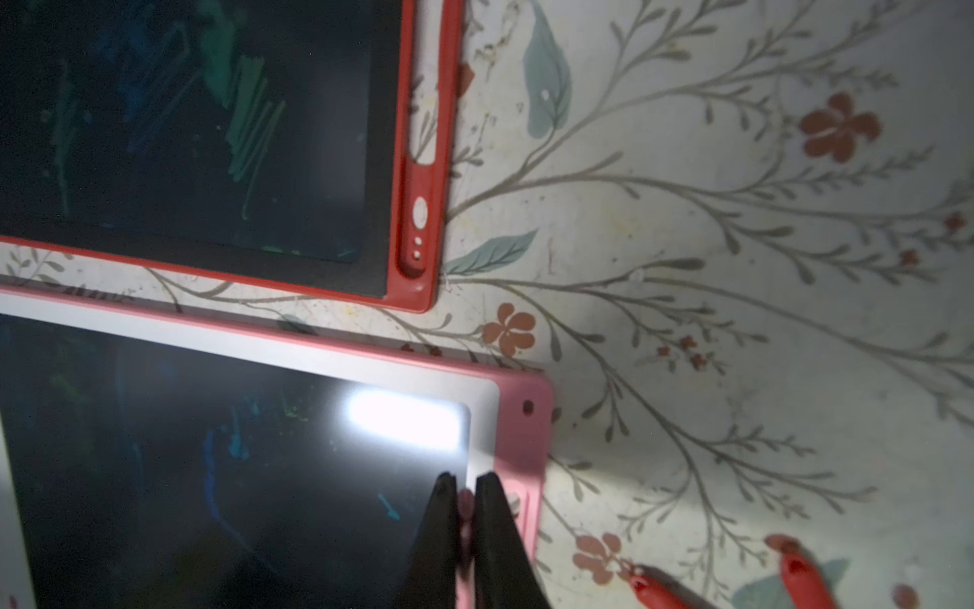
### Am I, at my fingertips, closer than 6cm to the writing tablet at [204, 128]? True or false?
False

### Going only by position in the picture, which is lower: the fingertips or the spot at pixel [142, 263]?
The fingertips

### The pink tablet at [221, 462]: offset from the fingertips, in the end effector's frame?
10.0cm to the left, then 2.6cm down, then 3.0cm forward

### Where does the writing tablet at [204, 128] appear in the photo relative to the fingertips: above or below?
Above

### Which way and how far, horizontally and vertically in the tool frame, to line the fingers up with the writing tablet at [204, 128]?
9.0cm to the left, then 8.5cm up

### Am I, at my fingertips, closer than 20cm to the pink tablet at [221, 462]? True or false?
True

